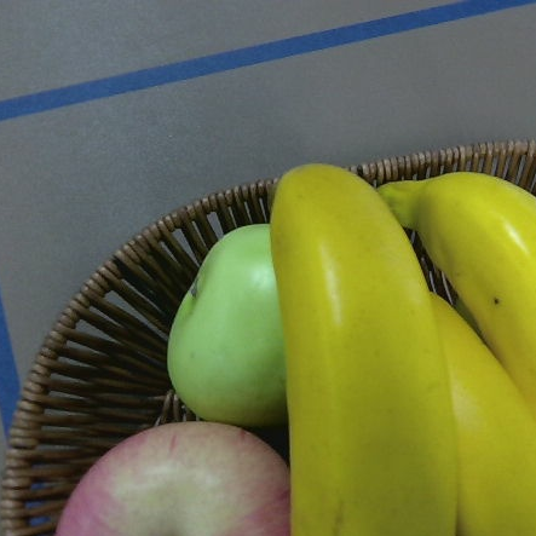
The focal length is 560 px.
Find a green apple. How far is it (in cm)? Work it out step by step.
Pixel: (226, 338)
Opposite edges: (218, 241), (229, 422)
Span in the image = √((229 - 218)² + (422 - 241)²) = 181 px
Real span ≈ 6.2 cm
Depth = focal length · real span / span in the image = 560 · 6.2 / 181 = 19.2 cm
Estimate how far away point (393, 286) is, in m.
0.144
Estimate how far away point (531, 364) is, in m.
0.159
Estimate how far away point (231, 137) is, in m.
0.272
